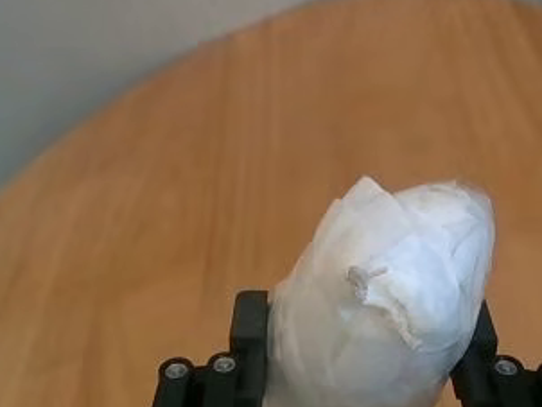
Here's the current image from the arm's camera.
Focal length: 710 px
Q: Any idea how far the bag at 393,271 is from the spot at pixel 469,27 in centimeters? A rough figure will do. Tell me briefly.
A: About 29 centimetres.
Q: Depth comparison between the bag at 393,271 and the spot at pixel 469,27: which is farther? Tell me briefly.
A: The spot at pixel 469,27 is deeper.
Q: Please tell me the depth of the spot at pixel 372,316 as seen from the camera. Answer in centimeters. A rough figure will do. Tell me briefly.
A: It's 13 centimetres away.
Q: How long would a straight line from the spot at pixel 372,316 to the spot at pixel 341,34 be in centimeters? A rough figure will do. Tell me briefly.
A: Close to 35 centimetres.
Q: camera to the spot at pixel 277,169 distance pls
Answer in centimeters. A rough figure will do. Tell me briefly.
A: Somewhere near 40 centimetres.
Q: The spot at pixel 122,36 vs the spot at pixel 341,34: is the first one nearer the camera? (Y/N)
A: N
